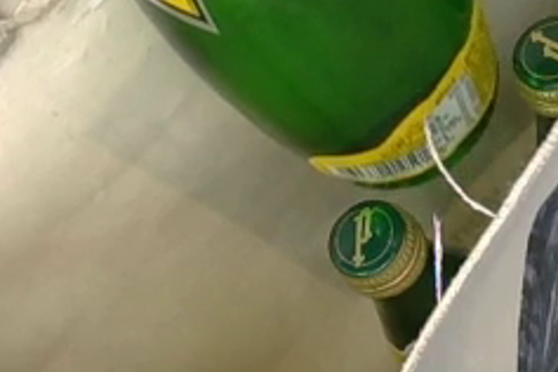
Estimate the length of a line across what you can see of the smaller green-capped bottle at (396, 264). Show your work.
True size ≈ 2.7 cm
Opposite edges: (361, 291), (429, 240)
Size in the image = √((429 − 361)² + (291 − 240)²) = 85 px
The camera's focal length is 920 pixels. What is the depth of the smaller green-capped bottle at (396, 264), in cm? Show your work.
Depth = focal length × true size ÷ size in the image = 920 × 2.7 ÷ 85 = 29.2 cm
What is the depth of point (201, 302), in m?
0.313
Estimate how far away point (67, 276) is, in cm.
27.4
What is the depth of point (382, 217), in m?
0.279
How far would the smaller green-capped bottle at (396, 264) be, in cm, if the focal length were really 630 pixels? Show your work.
Depth = focal length × true size ÷ size in the image = 630 × 2.7 ÷ 85 = 20.0 cm
